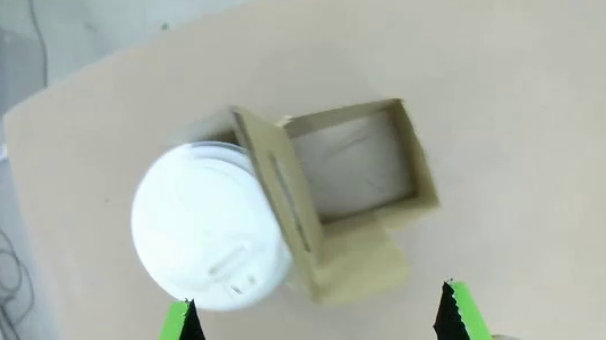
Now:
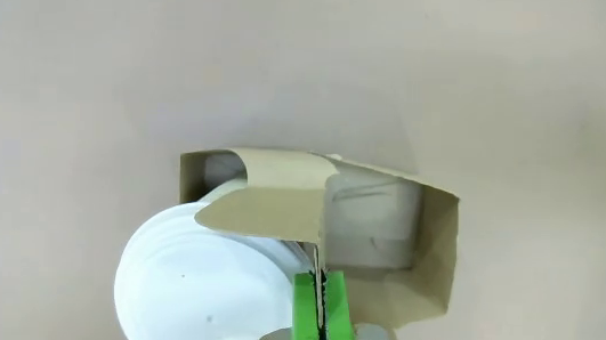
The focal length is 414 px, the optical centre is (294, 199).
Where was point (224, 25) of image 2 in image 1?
[540, 150]
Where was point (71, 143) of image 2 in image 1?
[429, 276]
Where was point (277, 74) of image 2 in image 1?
[583, 185]
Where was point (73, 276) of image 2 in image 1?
out of view
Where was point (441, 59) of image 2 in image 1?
out of view
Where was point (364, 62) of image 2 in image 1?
out of view
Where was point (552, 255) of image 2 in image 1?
out of view
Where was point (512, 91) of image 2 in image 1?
out of view
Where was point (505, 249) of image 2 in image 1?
out of view
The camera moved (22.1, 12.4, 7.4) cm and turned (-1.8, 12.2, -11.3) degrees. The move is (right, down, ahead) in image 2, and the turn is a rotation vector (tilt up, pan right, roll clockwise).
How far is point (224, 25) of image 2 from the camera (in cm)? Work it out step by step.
In image 1: (540, 150)
Lens distortion: too large to triangulate
Depth by eye ~ 31.5 cm
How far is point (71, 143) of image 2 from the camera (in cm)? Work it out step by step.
In image 1: (429, 276)
Lens distortion: too large to triangulate
Depth by eye ~ 31.7 cm
